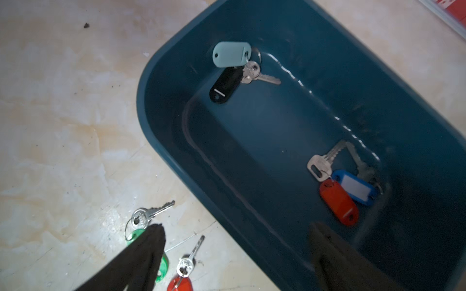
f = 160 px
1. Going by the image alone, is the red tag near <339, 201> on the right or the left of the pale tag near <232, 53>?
Right.
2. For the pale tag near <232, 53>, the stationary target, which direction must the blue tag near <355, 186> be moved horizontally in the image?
Left.
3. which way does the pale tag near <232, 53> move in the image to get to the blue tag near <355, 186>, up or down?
Down.
